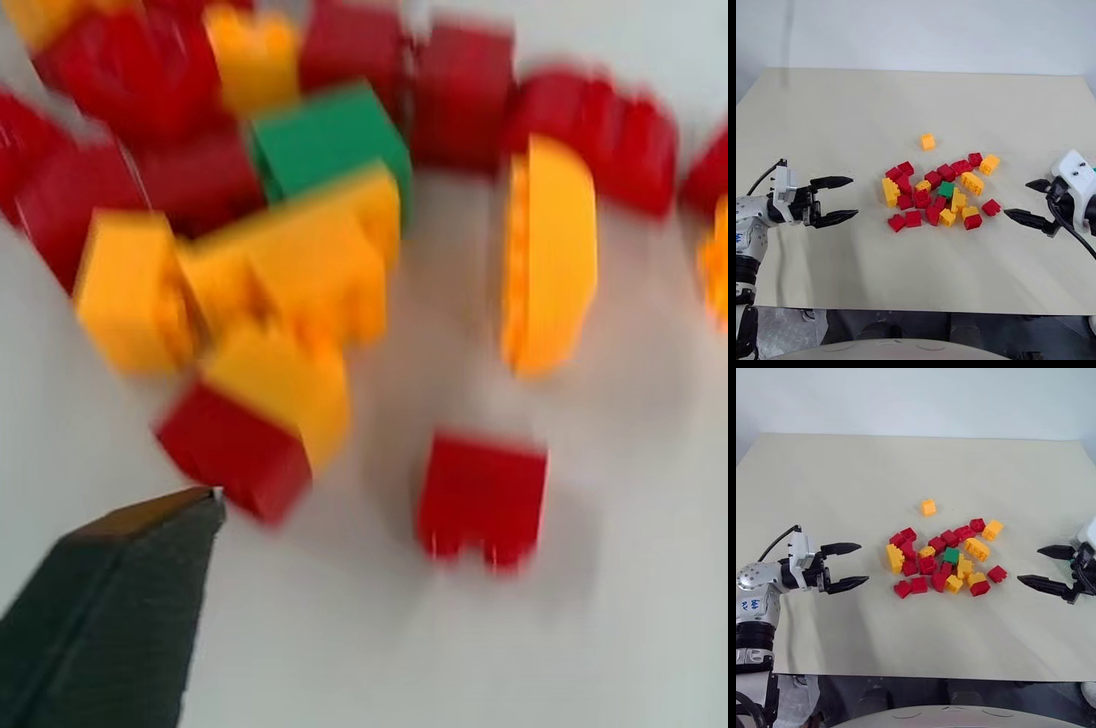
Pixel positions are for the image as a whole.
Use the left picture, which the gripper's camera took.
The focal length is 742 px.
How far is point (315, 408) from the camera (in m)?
0.165
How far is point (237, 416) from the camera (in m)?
0.162
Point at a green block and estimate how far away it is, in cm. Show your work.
Position in the image: (328, 138)
Edge pixels: (251, 151), (407, 151)
Size in pixels = 407 - 251 = 156 px
Actual size ≈ 4.1 cm
Depth = focal length * actual size / size in pixels = 742 * 4.1 / 156 = 19.5 cm
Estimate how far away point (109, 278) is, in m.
0.171
